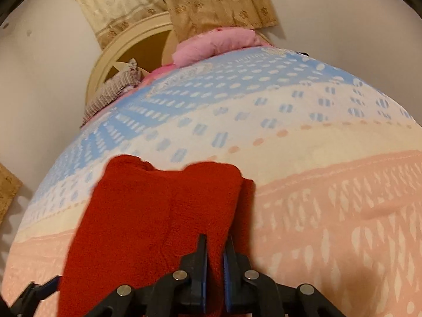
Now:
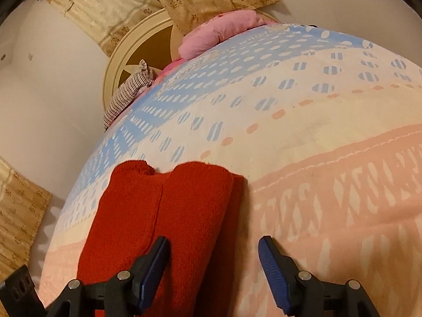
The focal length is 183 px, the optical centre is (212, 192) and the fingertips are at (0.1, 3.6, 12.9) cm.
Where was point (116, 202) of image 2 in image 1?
[114, 194]
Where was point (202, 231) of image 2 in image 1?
[225, 225]
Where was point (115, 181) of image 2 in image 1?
[111, 173]
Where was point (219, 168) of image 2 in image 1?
[237, 170]
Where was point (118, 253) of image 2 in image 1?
[123, 247]
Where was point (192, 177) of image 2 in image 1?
[210, 176]
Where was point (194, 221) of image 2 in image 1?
[218, 217]
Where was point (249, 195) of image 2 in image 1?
[258, 196]
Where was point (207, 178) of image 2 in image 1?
[227, 178]
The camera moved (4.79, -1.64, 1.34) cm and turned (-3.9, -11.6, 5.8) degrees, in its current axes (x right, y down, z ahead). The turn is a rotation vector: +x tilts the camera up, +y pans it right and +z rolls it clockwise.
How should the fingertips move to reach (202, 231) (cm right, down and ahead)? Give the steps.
Match in image 1: (225, 225)
Lens distortion: small
Without the rotation = (225, 225) rotated by (3.9, 11.6, -5.8) degrees = (266, 210)
Parallax in x = 266 − 202 = 64 px
Pixels from centre = 266 − 212 = 54 px
Depth = (focal length × move right − pixels from centre × move ahead) ÷ parallax = (183 × 4.79 − 54 × 1.34) ÷ 64 = (876.57 − 72.36) ÷ 64 = 804.21 ÷ 64 = 12.6 cm
Right of the camera = (x − centre x) × depth ÷ focal length = (202 − 212) × 12.6 ÷ 183 = -0.7 cm
Down from the camera = (y − centre y) × depth ÷ focal length = (231 − 192) × 12.6 ÷ 183 = 2.7 cm
From the fingertips = (right, down, depth) − fingertips = (-0.7, 2.7, 12.6) − (0.1, 3.6, 12.9) = (-0.8, -0.9, -0.3) cm
Between the fingers? maybe
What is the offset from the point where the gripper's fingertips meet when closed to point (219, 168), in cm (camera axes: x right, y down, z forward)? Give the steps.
Match in image 1: (237, 170)
Lens distortion: small
Without the rotation = (237, 170) rotated by (3.9, 11.6, -5.8) degrees = (274, 151)
Parallax in x = 274 − 219 = 55 px
Pixels from centre = 274 − 212 = 62 px
Depth = (focal length × move right − pixels from centre × move ahead) ÷ parallax = (183 × 4.79 − 62 × 1.34) ÷ 55 = (876.57 − 83.08) ÷ 55 = 793.49 ÷ 55 = 14.4 cm
Right of the camera = (x − centre x) × depth ÷ focal length = (219 − 212) × 14.4 ÷ 183 = 0.6 cm
Down from the camera = (y − centre y) × depth ÷ focal length = (168 − 192) × 14.4 ÷ 183 = -1.9 cm
From the fingertips = (right, down, depth) − fingertips = (0.6, -1.9, 14.4) − (0.1, 3.6, 12.9) = (0.5, -5.5, 1.5) cm
Between the fingers? no
